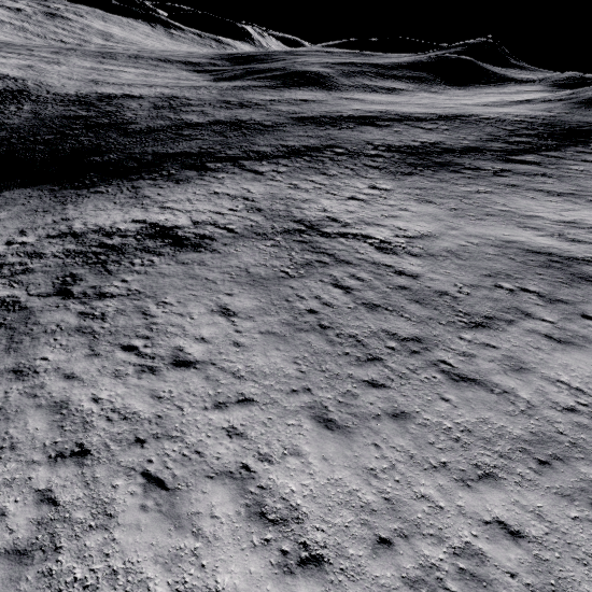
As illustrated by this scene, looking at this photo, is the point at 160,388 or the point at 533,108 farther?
the point at 533,108

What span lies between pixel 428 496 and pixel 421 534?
798 millimetres

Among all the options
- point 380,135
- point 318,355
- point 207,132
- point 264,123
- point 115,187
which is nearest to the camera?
point 318,355

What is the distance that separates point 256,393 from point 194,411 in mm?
1746

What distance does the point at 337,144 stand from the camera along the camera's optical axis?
38143 mm

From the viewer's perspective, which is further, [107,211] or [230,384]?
[107,211]

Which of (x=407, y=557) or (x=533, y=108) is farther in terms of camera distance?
(x=533, y=108)

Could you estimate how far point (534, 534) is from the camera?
647 cm

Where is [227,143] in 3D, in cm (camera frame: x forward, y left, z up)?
(4040, 806, 1779)

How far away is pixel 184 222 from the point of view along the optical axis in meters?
22.5

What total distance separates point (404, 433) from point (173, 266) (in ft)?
43.4

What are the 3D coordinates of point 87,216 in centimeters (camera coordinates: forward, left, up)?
(2534, 1563, 592)

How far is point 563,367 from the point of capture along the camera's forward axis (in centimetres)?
1029

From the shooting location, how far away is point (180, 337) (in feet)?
39.4

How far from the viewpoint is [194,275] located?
16162 millimetres

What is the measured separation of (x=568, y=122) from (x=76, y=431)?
54699 millimetres

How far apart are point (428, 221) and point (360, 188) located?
7.48 m

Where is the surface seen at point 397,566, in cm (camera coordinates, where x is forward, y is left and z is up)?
(601, -177, -475)

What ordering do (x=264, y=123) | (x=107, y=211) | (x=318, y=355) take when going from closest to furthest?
(x=318, y=355), (x=107, y=211), (x=264, y=123)

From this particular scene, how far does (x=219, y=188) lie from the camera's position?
28.1 meters

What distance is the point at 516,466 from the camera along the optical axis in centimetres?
764

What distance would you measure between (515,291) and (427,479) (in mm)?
9740

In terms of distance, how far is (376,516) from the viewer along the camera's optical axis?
22.1 feet
